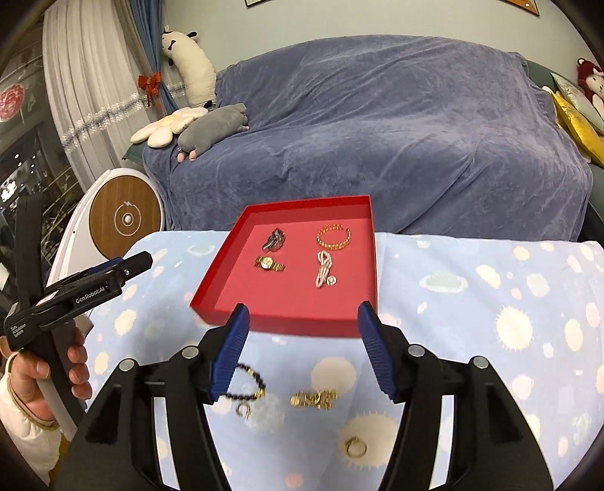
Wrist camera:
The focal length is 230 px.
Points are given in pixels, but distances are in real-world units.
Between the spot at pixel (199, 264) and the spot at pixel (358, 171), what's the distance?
approx. 58.2 centimetres
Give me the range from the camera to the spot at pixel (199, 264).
approx. 42.1 centimetres
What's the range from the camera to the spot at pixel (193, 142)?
approx. 100.6 centimetres
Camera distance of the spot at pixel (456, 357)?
approx. 19.4 centimetres
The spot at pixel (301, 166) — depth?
approx. 80.9 centimetres
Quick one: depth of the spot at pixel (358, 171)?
approx. 74.4 centimetres
